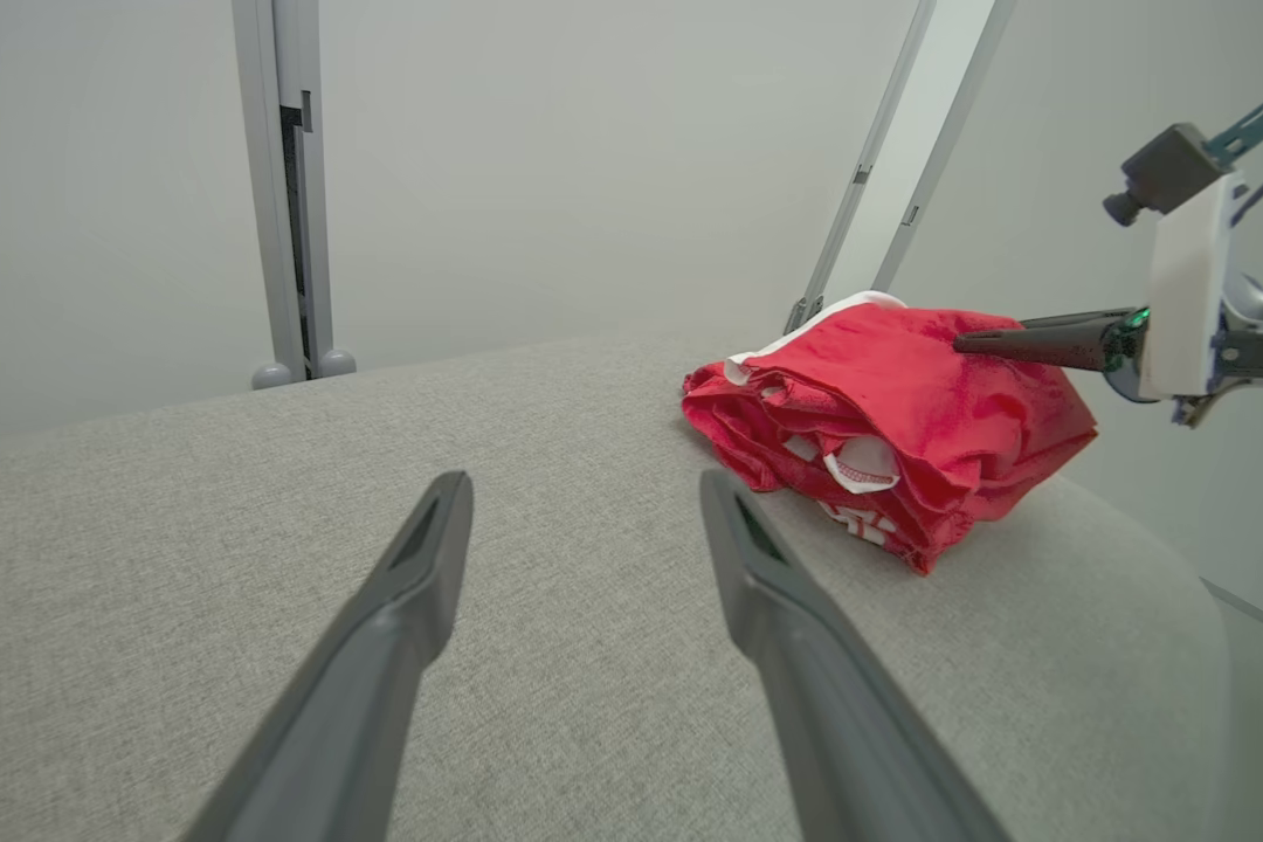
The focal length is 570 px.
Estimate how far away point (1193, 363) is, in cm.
22.0
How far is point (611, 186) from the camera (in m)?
0.771
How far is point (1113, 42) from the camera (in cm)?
73.1
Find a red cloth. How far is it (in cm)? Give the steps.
Location: (981, 419)
Opposite edges: (818, 324), (975, 520)
Size in pixels = √((975 - 818)² + (520 - 324)²) = 251 px
True size ≈ 13.9 cm
Distance from the camera = focal length × true size / size in pixels = 570 × 13.9 / 251 = 31.6 cm
